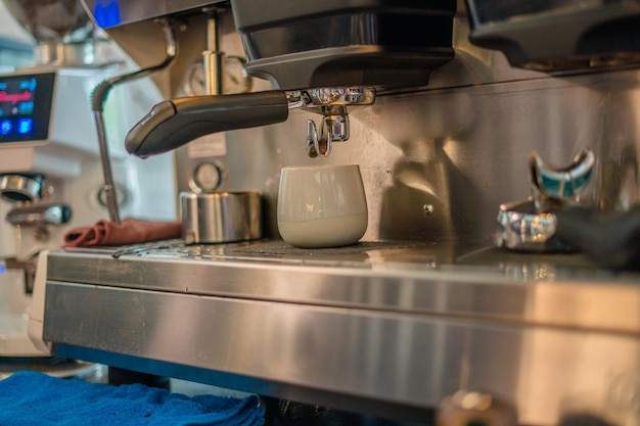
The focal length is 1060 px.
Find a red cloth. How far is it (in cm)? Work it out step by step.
Position in the image: (122, 233)
Edges: (64, 238), (181, 228)
Size in pixels = √((181 − 64)² + (238 − 228)²) = 117 px
Physical size ≈ 12.9 cm
Depth = focal length × physical size ÷ size in pixels = 1060 × 12.9 ÷ 117 = 116.9 cm
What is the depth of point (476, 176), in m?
1.053
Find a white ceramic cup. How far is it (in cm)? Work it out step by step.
Position in the image: (321, 205)
Edges: (277, 207), (366, 204)
Size in pixels = √((366 − 277)² + (207 − 204)²) = 89 px
Physical size ≈ 8.7 cm
Depth = focal length × physical size ÷ size in pixels = 1060 × 8.7 ÷ 89 = 103.6 cm
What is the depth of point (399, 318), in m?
0.851
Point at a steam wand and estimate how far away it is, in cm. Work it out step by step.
Position in the image: (99, 109)
Edges: (109, 218), (161, 19)
Size in pixels = √((161 − 109)² + (218 − 19)²) = 206 px
Physical size ≈ 23.5 cm
Depth = focal length × physical size ÷ size in pixels = 1060 × 23.5 ÷ 206 = 120.9 cm
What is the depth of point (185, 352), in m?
0.973
